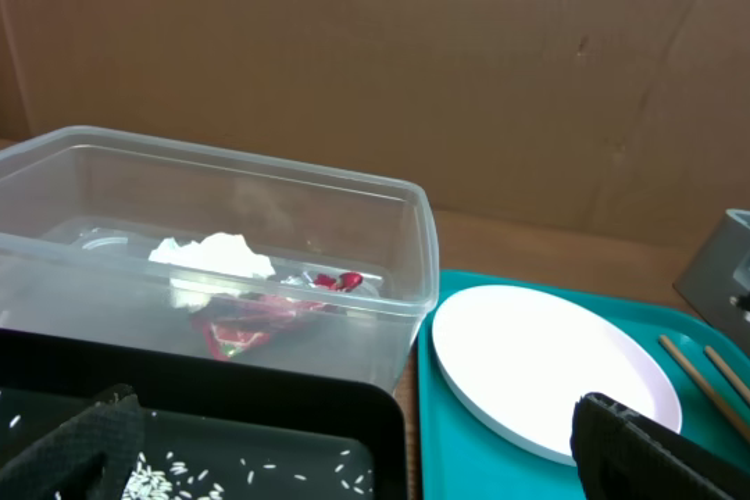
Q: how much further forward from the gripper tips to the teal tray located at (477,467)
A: 12.1 cm.
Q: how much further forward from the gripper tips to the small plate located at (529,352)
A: 23.0 cm.
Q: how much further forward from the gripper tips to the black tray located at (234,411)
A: 13.3 cm.
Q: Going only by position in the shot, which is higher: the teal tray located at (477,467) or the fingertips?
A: The fingertips.
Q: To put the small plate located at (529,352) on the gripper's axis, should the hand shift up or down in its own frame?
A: Down.
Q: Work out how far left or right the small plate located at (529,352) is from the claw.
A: Right 14.2 cm.
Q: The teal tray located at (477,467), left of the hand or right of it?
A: Right.
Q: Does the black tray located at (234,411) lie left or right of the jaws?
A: Left.
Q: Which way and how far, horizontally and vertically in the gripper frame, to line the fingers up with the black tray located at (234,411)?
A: Left 7.7 cm, then down 13.7 cm.
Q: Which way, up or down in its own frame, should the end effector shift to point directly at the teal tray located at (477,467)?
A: Down.
